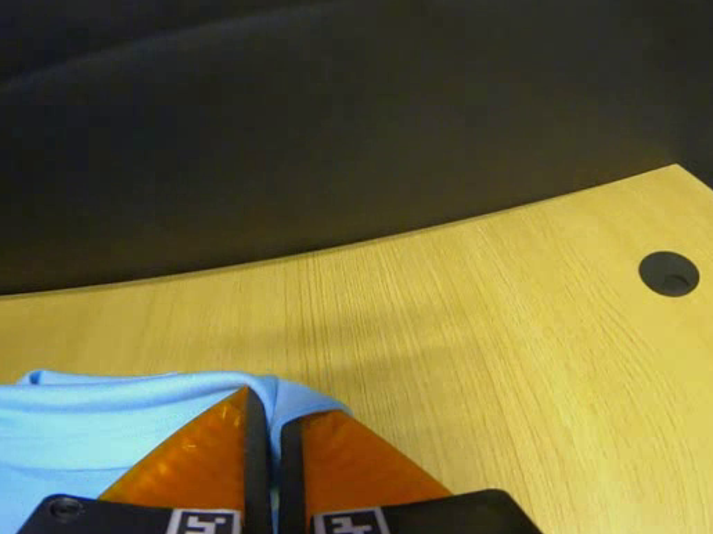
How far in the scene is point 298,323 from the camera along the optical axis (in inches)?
12.43

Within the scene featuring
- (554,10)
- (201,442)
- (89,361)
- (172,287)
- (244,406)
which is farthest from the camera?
(172,287)

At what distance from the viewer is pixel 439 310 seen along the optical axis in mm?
306

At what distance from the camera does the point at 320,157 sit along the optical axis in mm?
282

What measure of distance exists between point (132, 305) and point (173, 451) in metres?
0.290

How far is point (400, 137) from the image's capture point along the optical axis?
28.2 centimetres

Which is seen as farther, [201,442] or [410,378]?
[410,378]

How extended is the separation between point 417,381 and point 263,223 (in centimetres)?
16.8

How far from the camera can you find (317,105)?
24.9 cm

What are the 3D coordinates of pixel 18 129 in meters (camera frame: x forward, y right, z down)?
(0.207, -0.211, -0.092)

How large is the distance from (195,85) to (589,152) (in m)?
0.313

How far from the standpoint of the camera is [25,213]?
26.4cm

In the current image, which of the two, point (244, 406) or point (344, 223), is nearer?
point (244, 406)

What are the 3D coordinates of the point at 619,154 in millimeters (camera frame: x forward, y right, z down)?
(342, 244, -100)

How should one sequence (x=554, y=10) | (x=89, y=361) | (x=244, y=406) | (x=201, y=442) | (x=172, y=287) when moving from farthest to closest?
(x=172, y=287) → (x=89, y=361) → (x=554, y=10) → (x=244, y=406) → (x=201, y=442)

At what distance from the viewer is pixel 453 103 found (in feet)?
0.877

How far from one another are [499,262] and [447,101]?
0.142 metres

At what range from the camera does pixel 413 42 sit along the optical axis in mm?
227

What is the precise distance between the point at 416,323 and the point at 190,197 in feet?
0.602

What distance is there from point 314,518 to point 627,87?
372mm

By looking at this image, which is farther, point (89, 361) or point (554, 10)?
point (89, 361)

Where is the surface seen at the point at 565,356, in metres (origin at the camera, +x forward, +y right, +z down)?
(0.255, 0.133, 0.068)

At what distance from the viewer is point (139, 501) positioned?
0.243ft
